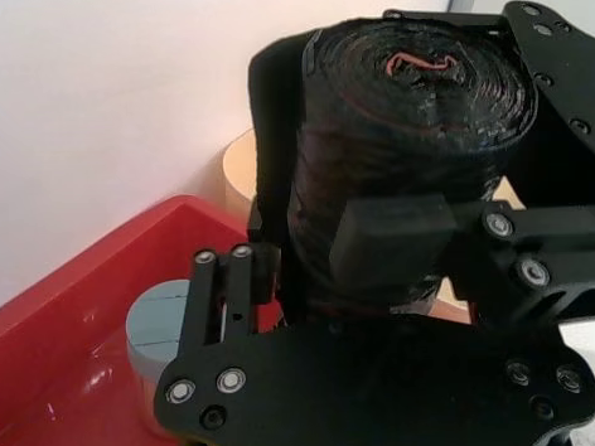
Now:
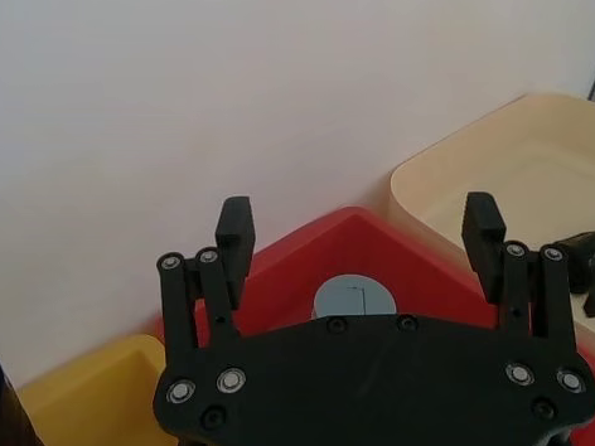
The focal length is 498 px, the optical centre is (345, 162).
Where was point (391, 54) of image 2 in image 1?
[201, 14]
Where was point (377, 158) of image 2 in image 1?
[204, 137]
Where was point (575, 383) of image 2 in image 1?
on the gripper
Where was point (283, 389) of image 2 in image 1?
on the gripper
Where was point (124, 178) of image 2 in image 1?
out of view
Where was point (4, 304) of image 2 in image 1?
out of view
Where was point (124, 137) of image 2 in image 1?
out of view
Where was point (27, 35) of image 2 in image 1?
out of view
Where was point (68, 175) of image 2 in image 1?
out of view
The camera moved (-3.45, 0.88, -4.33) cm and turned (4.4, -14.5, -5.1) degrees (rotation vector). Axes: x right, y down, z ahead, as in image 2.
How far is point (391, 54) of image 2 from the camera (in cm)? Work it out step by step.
Match in image 1: (201, 14)
Lens distortion: small
With the camera's turn undone = (201, 14) rotated by (-4.4, 14.5, 5.1) degrees = (343, 53)
Shift in x = 343 − 391 = -48 px
Pixels from centre = 343 − 345 = -2 px
Depth = (focal length × move right − pixels from centre × move ahead) ÷ shift = (498 × (-3.45) − (-2) × (-4.33)) ÷ (-48) = (-1718.1 − 8.66) ÷ (-48) = -1726.76 ÷ (-48) = 36.0 cm
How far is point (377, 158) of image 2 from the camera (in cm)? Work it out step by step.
Match in image 1: (204, 137)
Lens distortion: small
With the camera's turn undone = (204, 137) rotated by (-4.4, 14.5, 5.1) degrees = (335, 169)
Shift in x = 335 − 377 = -42 px
Pixels from centre = 335 − 345 = -10 px
Depth = (focal length × move right − pixels from centre × move ahead) ÷ shift = (498 × (-3.45) − (-10) × (-4.33)) ÷ (-42) = (-1718.1 − 43.3) ÷ (-42) = -1761.4 ÷ (-42) = 41.9 cm
